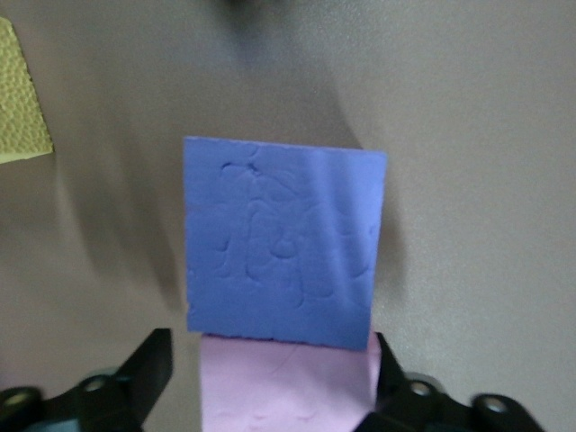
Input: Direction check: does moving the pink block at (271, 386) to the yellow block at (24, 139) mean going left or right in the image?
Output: left
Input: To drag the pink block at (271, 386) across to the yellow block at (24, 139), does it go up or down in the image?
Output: up
